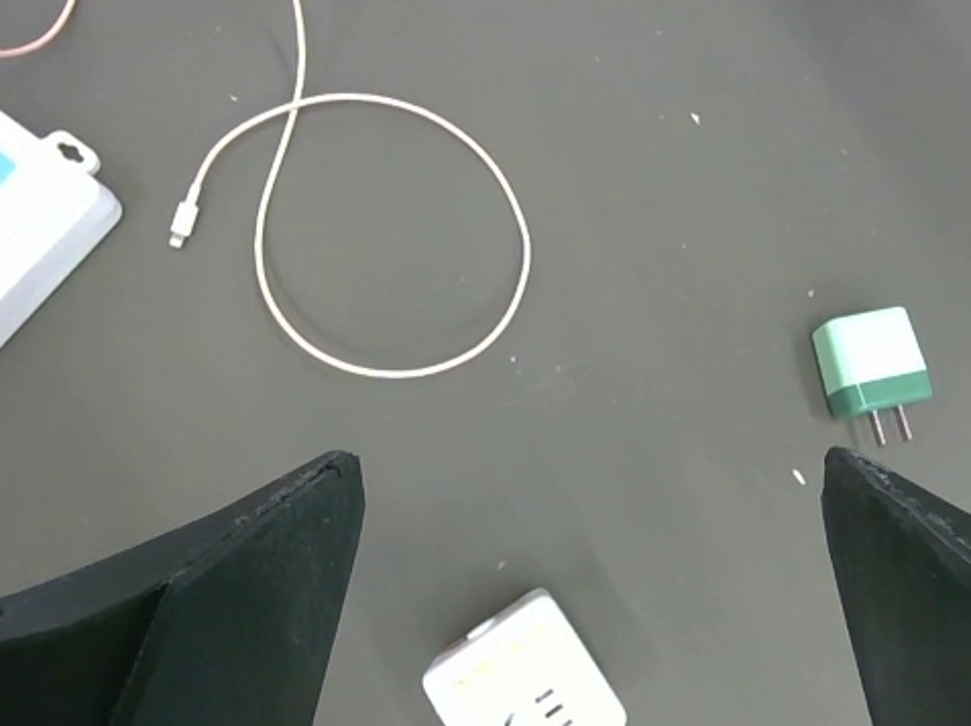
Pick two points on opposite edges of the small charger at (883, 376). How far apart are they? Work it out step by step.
Actual size ≈ 4.7 cm
Edge pixels: (822, 390), (927, 366)
Size in the image = √((927 - 822)² + (390 - 366)²) = 108 px
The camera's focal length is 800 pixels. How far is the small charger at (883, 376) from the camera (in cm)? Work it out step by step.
Distance = focal length × actual size / size in the image = 800 × 4.7 / 108 = 34.8 cm
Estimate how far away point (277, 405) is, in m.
0.36
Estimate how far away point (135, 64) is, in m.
0.39
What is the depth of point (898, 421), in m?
0.38
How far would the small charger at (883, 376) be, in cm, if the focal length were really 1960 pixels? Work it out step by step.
Distance = focal length × actual size / size in the image = 1960 × 4.7 / 108 = 85.3 cm
